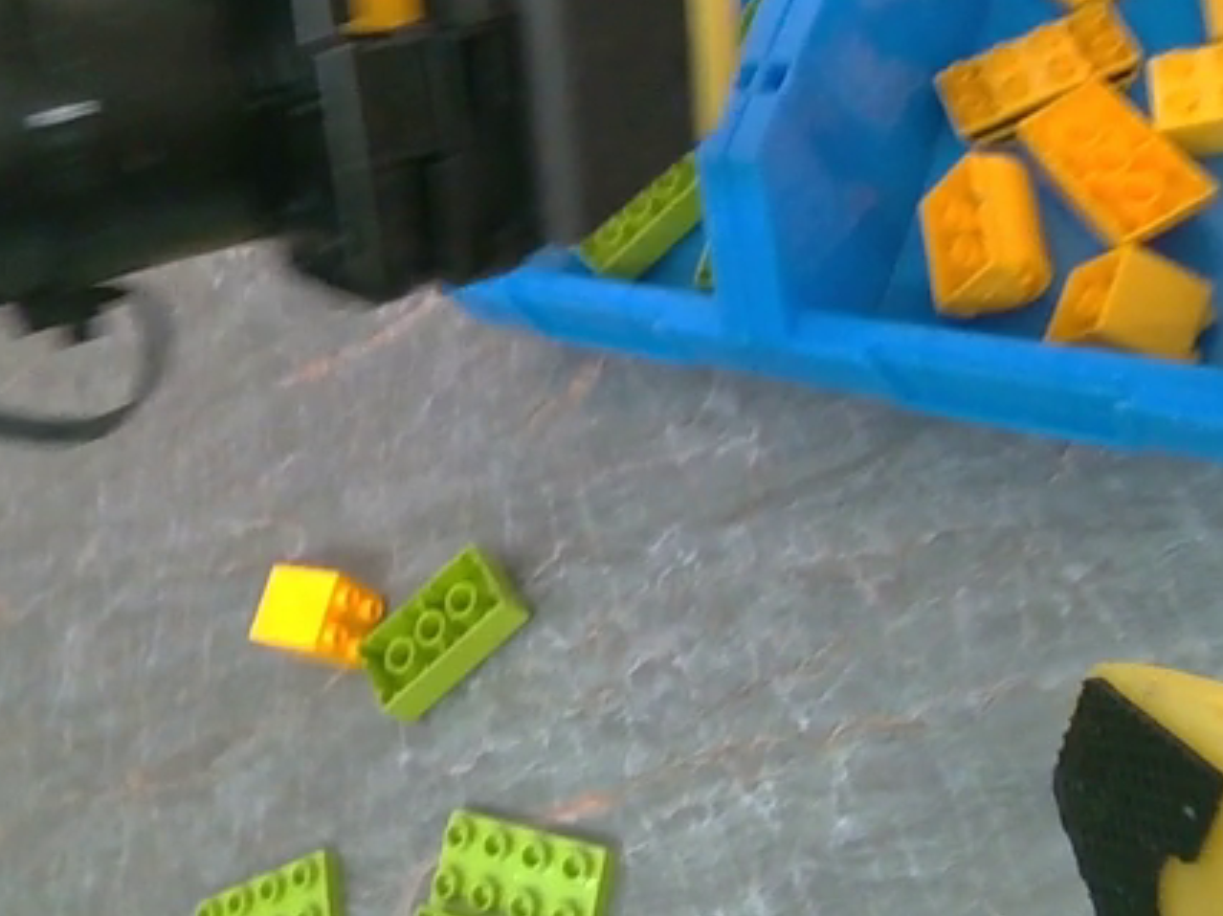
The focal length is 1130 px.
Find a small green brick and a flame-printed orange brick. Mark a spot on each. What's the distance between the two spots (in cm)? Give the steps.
Small green brick: pixel (518, 877), depth: about 37.4 cm
Flame-printed orange brick: pixel (1123, 173), depth: about 36.7 cm
Gap in the image plane: about 30.8 cm
Depth gap = 37.4 - 36.7 = 0.7 cm
Distance = sqrt(gap in the image plane^2 + depth gap^2) = sqrt(30.8^2 + 0.7^2) = 30.8 cm
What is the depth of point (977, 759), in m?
0.33
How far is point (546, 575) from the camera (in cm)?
44.0
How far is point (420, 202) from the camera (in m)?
0.18
